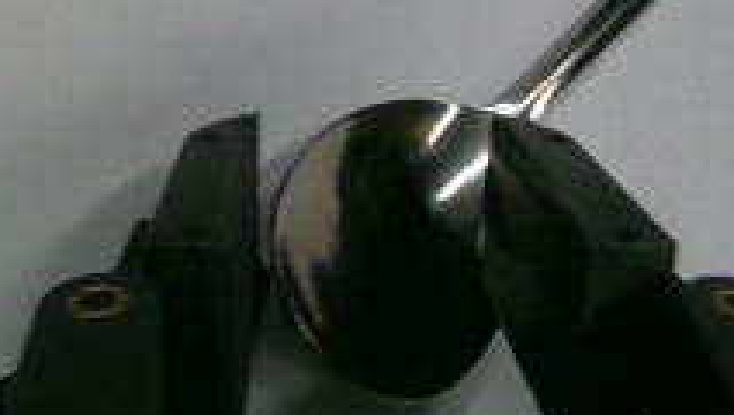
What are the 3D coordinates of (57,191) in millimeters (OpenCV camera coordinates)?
(-47, -2, 110)

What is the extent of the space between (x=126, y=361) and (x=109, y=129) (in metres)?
0.063

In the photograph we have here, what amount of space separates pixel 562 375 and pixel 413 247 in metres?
0.023

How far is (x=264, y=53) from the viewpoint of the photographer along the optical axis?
0.123 m

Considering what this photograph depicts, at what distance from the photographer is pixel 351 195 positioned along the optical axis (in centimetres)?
9.3

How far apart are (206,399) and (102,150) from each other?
0.177 feet

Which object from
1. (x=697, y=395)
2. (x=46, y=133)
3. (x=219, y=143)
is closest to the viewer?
(x=697, y=395)

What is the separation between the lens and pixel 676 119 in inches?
5.05

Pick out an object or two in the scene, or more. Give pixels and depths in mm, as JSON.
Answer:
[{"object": "shiny metal spoon", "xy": [389, 243], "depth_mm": 92}]

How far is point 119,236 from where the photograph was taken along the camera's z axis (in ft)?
0.359

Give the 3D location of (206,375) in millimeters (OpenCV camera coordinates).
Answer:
(-16, 16, 74)

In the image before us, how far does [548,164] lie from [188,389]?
0.149ft

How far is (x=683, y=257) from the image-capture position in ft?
0.394

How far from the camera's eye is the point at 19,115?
0.113 metres

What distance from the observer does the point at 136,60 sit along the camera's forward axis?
0.119m

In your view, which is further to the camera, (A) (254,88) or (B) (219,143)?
(A) (254,88)

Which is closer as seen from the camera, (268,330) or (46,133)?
(268,330)

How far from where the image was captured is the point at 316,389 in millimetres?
98
